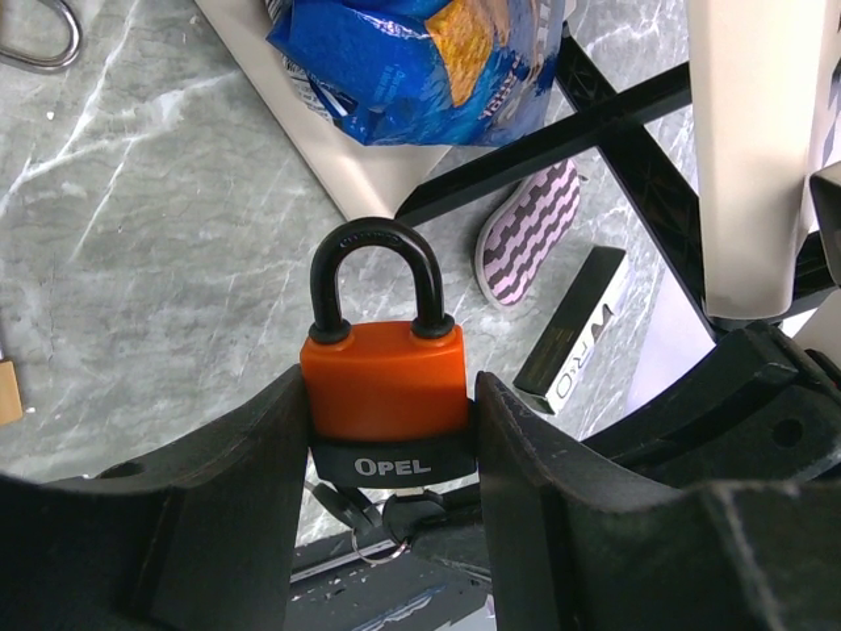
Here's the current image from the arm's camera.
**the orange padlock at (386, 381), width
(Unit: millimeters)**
40 mm

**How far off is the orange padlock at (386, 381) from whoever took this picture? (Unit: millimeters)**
126 mm

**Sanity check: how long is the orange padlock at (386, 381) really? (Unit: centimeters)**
6.9 cm

